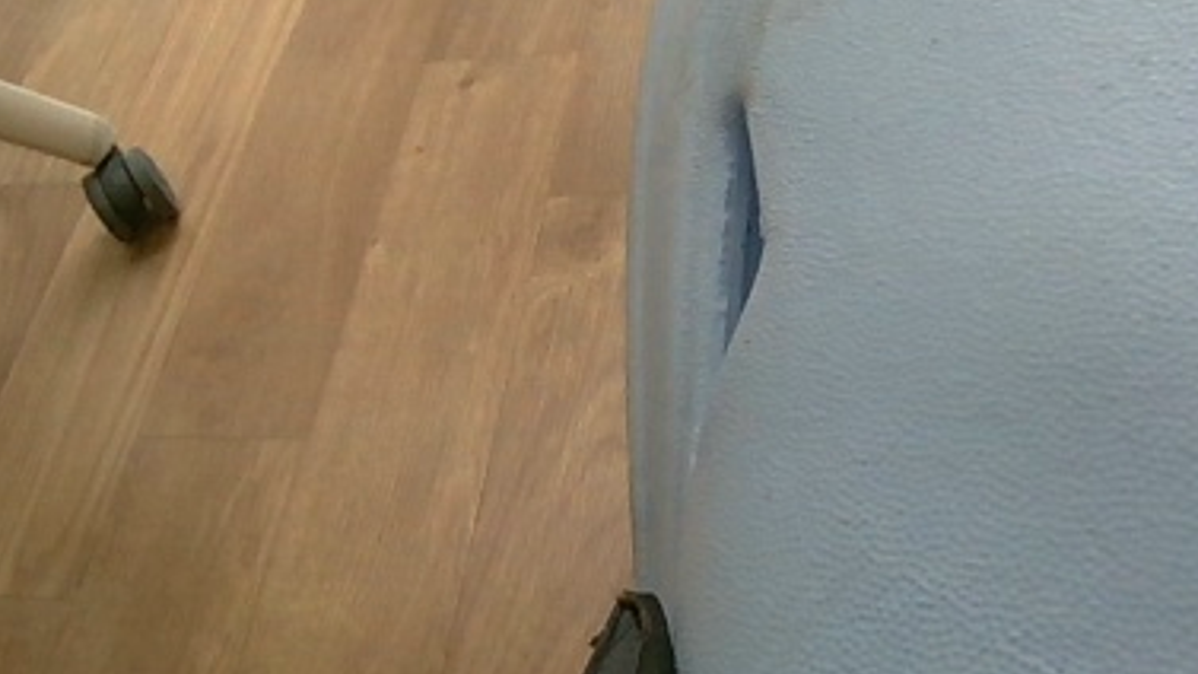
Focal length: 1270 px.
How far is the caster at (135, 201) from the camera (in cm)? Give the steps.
Physical size: about 5.5 cm
Opposite edges: (104, 160), (158, 231)
Apparent size = sqrt((158 - 104)^2 + (231 - 160)^2) = 89 px
Distance = focal length * physical size / apparent size = 1270 * 5.5 / 89 = 78.5 cm
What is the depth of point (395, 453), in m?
0.683
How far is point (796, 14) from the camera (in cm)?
9.0
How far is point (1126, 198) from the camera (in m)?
0.069
